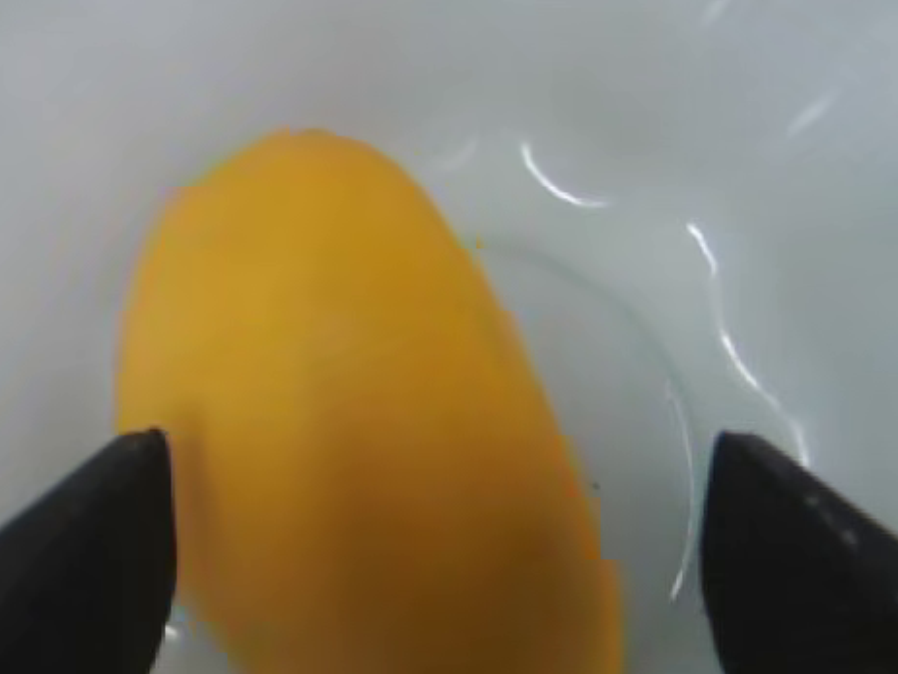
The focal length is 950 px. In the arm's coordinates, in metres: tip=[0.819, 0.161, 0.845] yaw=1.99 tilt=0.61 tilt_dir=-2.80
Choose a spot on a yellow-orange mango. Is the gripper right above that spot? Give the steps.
Yellow-orange mango: pixel (356, 455)
Spot straight below the gripper: (433, 527)
Error right in the picture ≈ -0.010 m
Error up in the picture ≈ 0.010 m
Picture right, in the arm's axes = (cos(yaw), sin(yaw)) = (cos(1.99), sin(1.99)) = (-0.407, 0.913)
Picture up, in the arm's axes = (-sin(yaw), cos(yaw)) = (-0.913, -0.407)
Move = error right · picture right + error up · picture up = -0.010 · (-0.407, 0.913) + 0.010 · (-0.913, -0.407) = (-0.005, -0.013) m
Target = tip + move = (0.819, 0.161) + (-0.005, -0.013) = (0.814, 0.148) m
Length of the move = √((-0.005)² + (-0.013)²) = 0.014 m
Lined up (within 0.02 m)? 0.014 < 0.02, so yes
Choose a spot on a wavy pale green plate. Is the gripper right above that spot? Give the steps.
Wavy pale green plate: pixel (764, 105)
Spot straight below the gripper: (433, 527)
Error right in the picture ≈ 0.059 m
Error up in the picture ≈ 0.070 m
Picture right, in the arm's axes = (cos(yaw), sin(yaw)) = (cos(1.99), sin(1.99)) = (-0.407, 0.913)
Picture up, in the arm's axes = (-sin(yaw), cos(yaw)) = (-0.913, -0.407)
Move = error right · picture right + error up · picture up = 0.059 · (-0.407, 0.913) + 0.070 · (-0.913, -0.407) = (-0.088, 0.025) m
Target = tip + move = (0.819, 0.161) + (-0.088, 0.025) = (0.731, 0.186) m
Length of the move = √((-0.088)² + 0.025²) = 0.091 m
Lined up (within 0.02 m)? 0.091 ≥ 0.02, so no
